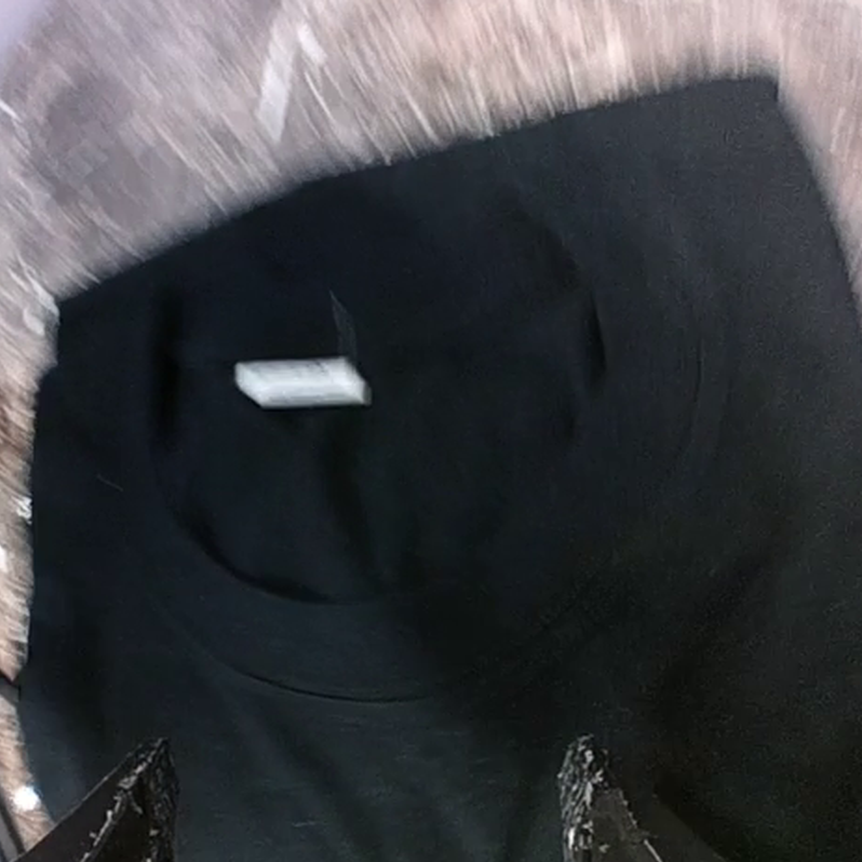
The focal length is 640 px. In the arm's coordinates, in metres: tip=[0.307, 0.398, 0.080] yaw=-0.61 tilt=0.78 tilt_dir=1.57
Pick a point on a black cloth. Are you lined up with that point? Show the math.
Black cloth: at (596, 516)
Where the gripper would land if lowered vertically: (500, 692)
Gap right in the image: about 0.026 m
Gap up in the image: about 0.044 m
Image right, in the arm's axes = (cos(yaw), sin(yaw)) = (cos(-0.61), sin(-0.61)) = (0.820, -0.573)
Image up, in the arm's axes = (-sin(yaw), cos(yaw)) = (0.573, 0.820)
Move = gap right * image right + gap up * image up = 0.026 * (0.820, -0.573) + 0.044 * (0.573, 0.820) = (0.047, 0.021) m
Target = tip + move = (0.307, 0.398) + (0.047, 0.021) = (0.354, 0.419) m
Length of the move = sqrt(0.047^2 + 0.021^2) = 0.051 m
Lined up (within 0.02 m)? 0.051 >= 0.02, so no
